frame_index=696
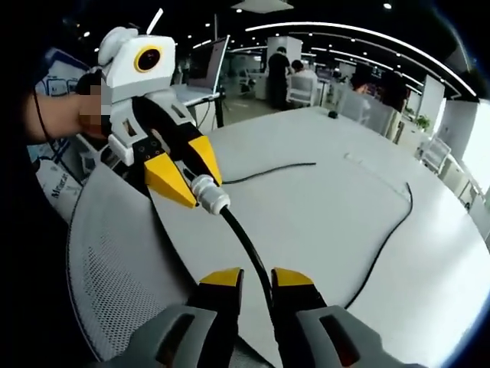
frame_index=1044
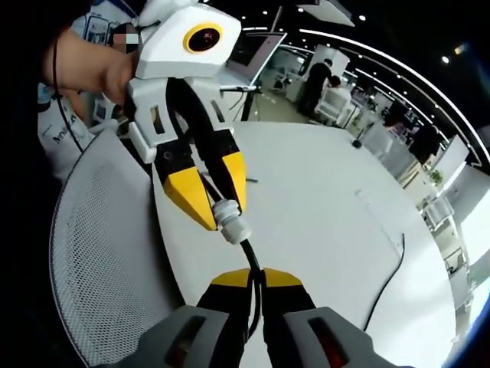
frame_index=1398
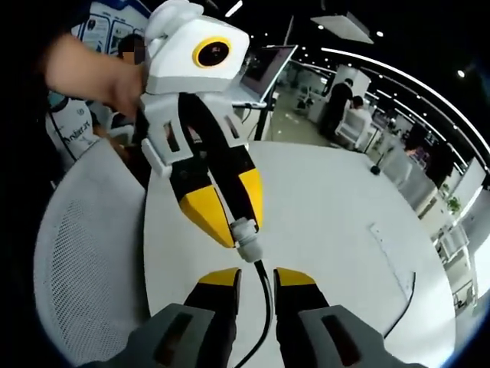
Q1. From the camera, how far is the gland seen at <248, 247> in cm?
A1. 10.8

